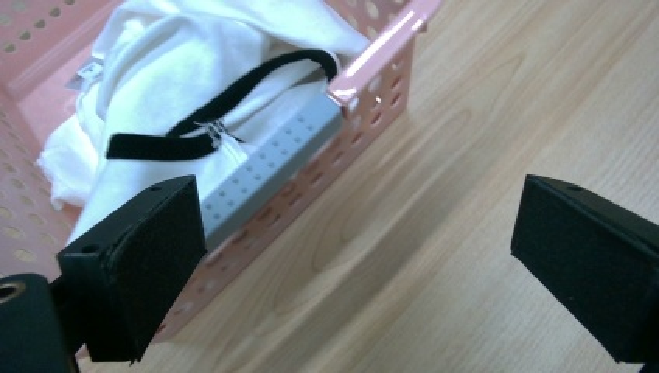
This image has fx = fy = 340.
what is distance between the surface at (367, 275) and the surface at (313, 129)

9.1 cm

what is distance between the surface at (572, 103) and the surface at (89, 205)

23.7 cm

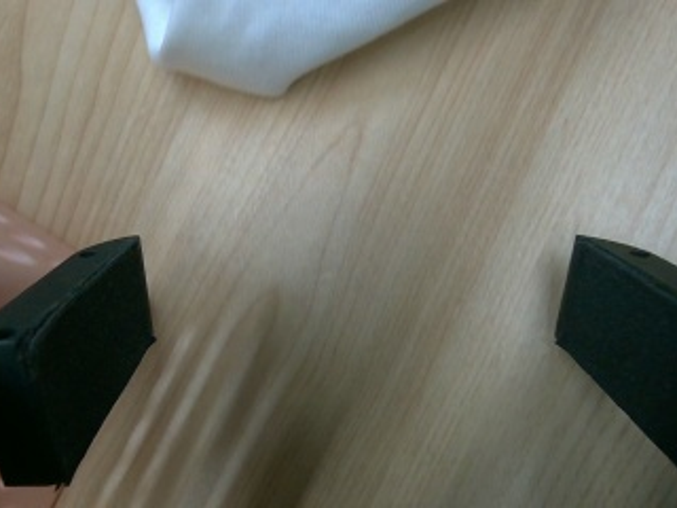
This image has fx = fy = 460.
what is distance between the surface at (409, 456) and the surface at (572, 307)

4.9 cm

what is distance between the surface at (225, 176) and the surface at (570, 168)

8.6 cm

